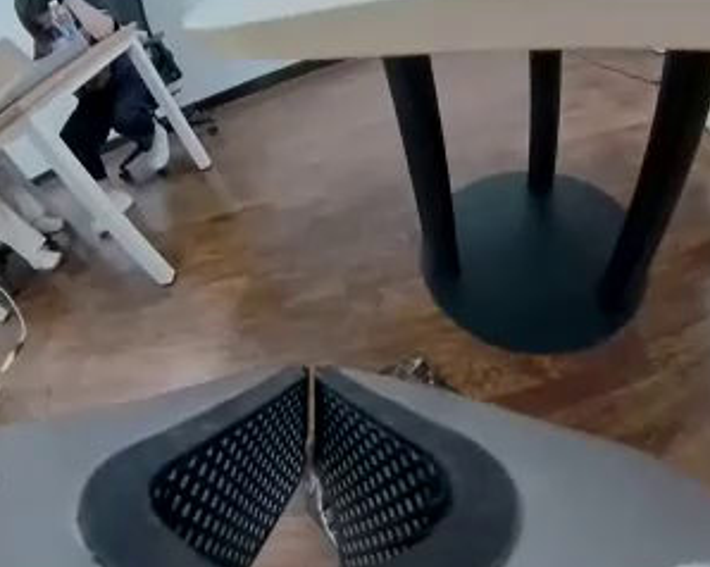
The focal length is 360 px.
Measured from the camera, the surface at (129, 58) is 43.6 in away.
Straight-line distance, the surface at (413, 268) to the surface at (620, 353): 19.4 in.
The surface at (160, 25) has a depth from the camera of 56.6 in.
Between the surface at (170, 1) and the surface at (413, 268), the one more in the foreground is the surface at (413, 268).
